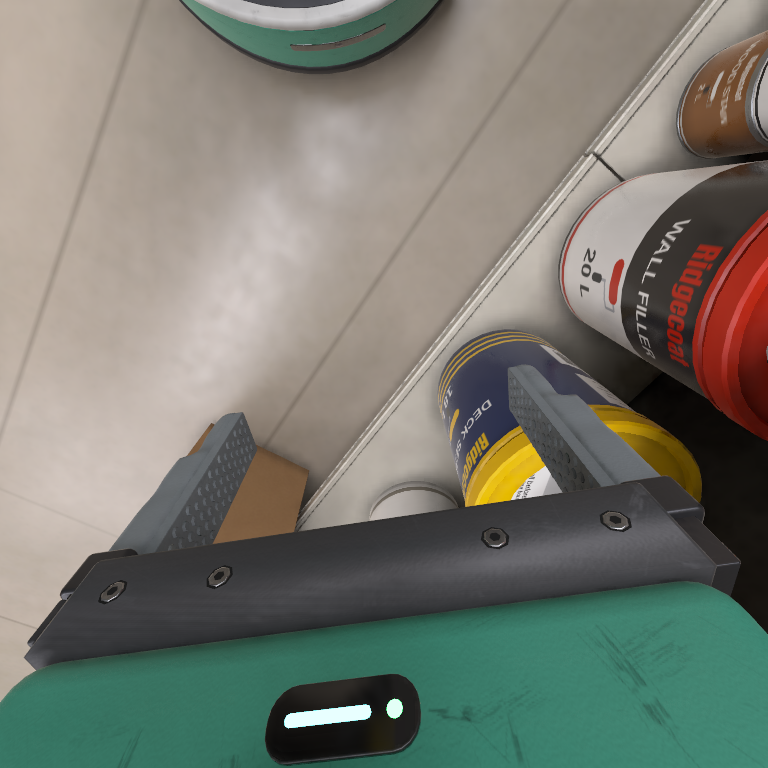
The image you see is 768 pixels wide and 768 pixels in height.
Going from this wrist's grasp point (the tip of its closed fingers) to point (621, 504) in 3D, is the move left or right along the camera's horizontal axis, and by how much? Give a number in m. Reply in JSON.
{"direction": "right", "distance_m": 0.046}

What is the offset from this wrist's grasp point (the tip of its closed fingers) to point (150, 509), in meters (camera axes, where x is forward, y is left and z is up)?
(-0.052, 0.065, -0.026)

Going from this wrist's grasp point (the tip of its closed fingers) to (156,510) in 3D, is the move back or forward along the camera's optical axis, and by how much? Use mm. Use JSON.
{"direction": "back", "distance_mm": 53}

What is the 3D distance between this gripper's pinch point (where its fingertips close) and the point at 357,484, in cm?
80.2

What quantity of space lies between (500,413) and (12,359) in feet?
3.836

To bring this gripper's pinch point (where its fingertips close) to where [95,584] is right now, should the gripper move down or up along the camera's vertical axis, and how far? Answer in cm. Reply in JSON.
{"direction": "down", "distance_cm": 2.8}

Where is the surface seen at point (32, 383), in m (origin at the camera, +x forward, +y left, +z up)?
(0.987, 0.899, 0.001)

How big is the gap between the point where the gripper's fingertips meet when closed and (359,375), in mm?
831

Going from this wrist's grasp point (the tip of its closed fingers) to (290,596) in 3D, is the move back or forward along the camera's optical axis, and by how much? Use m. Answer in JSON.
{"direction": "back", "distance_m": 0.100}

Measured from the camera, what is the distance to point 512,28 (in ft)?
2.299

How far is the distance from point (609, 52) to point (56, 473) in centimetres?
166.5

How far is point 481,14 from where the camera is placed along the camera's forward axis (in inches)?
27.23

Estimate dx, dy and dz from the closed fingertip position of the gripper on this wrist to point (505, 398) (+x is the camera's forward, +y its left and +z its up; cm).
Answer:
(38.0, -17.4, -0.9)

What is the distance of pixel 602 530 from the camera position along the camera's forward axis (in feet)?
0.214

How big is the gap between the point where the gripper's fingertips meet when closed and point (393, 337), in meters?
0.796

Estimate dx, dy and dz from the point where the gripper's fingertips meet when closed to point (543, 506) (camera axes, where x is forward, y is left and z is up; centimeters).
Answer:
(-9.2, -3.3, -1.2)

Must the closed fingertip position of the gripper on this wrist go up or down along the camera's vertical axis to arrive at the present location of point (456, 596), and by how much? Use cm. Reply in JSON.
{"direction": "down", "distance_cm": 2.2}

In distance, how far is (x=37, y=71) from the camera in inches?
28.19

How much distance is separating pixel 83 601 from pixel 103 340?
3.554 feet

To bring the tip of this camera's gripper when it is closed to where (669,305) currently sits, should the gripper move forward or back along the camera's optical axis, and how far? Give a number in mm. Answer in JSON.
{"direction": "forward", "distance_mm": 272}
